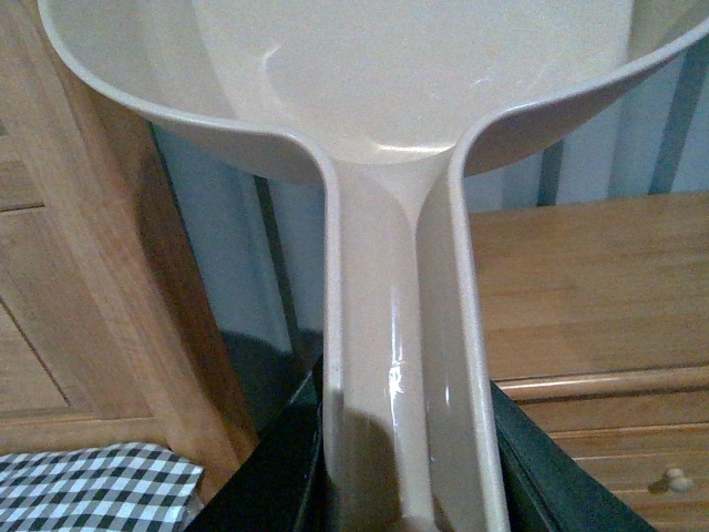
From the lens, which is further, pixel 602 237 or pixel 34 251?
pixel 602 237

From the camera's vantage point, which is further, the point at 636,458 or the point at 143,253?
the point at 636,458

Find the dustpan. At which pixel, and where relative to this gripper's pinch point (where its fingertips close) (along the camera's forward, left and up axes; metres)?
(410, 99), offset (0.068, -0.013, 0.088)

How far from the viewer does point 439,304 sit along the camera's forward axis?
8.7 centimetres

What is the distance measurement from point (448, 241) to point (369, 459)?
0.141 ft

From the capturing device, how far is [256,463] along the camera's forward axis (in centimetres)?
6.7

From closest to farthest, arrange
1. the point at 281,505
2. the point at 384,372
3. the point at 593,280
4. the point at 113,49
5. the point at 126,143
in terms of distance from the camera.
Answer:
the point at 281,505 < the point at 384,372 < the point at 113,49 < the point at 126,143 < the point at 593,280

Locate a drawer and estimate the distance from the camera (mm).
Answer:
(620, 460), 494 mm

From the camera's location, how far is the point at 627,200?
0.75 metres

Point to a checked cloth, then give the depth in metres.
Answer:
[89, 481], 0.391 metres

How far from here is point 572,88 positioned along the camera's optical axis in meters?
0.09

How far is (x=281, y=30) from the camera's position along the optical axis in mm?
180

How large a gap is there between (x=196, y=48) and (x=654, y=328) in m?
0.51

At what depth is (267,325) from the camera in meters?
0.91

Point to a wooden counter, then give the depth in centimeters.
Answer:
(587, 288), 55.1 centimeters

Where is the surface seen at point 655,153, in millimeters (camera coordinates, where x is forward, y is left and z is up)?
(717, -494, 194)

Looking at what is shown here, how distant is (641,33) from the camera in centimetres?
15.0

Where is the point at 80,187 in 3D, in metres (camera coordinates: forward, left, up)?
(0.299, 0.187, 0.058)

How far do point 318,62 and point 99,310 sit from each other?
11.39 inches

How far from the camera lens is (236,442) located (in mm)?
441

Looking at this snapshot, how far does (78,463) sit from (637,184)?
34.62 inches
